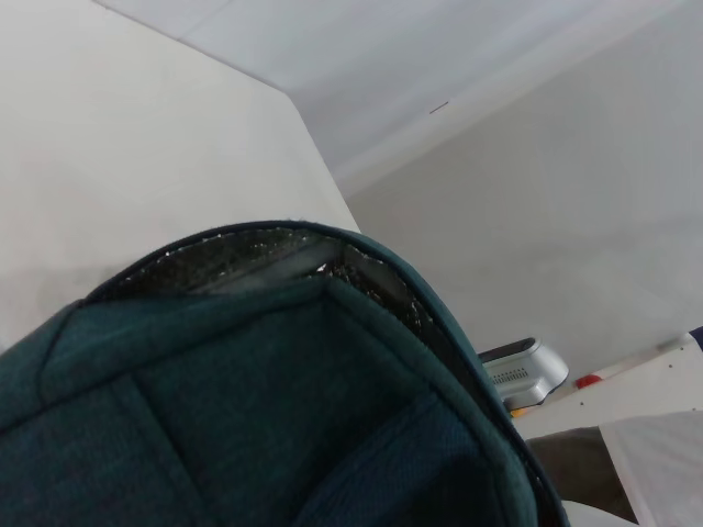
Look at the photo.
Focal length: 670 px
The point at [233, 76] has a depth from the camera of seventy-two centimetres.
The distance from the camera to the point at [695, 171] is one hundred fifty-six centimetres.
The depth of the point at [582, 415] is one hundred seventy-four centimetres.
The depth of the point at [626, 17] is one hundred thirty-five centimetres.
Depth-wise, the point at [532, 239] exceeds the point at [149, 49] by one hundred eleven centimetres.
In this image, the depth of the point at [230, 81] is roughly seventy-one centimetres.
